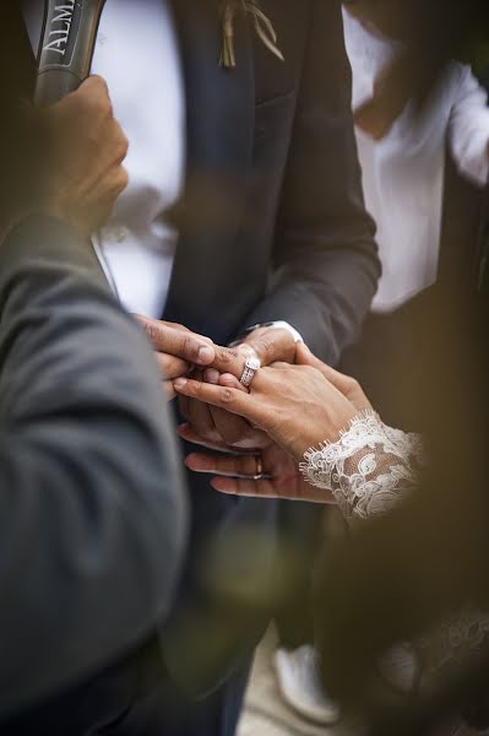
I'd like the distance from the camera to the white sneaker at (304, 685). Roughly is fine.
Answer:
133 centimetres
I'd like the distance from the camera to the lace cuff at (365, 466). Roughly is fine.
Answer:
96 centimetres
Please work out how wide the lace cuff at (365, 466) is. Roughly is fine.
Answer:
9 centimetres
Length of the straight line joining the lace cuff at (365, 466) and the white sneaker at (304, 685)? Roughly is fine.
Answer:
47 centimetres
